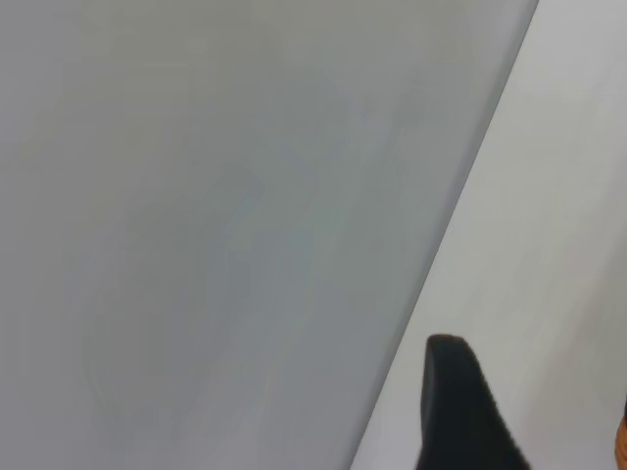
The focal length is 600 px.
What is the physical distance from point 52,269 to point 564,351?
0.464 m

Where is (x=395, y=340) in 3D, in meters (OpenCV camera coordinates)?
(0.092, 0.120, 0.735)

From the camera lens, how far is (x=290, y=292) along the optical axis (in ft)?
2.174

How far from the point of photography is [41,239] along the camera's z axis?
0.529 metres

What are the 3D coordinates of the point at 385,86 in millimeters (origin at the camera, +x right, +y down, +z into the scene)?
(71, -169, 653)

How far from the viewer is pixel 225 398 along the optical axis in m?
0.657

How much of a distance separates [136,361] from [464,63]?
48.3 centimetres

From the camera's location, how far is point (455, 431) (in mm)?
90

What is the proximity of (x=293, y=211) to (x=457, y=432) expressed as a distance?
55.5 cm

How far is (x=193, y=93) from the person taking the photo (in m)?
0.560

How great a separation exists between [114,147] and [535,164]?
417 mm

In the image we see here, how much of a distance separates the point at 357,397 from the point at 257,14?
1.482 feet

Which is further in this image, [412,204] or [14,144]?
[412,204]

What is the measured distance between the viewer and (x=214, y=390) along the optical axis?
0.647m

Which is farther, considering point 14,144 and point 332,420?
point 332,420

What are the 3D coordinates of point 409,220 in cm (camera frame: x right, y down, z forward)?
(10.7, -2.6, 71.3)

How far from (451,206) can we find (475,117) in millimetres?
108

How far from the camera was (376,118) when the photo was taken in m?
0.658

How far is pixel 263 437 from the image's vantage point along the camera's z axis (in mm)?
694

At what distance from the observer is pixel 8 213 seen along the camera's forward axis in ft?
1.680
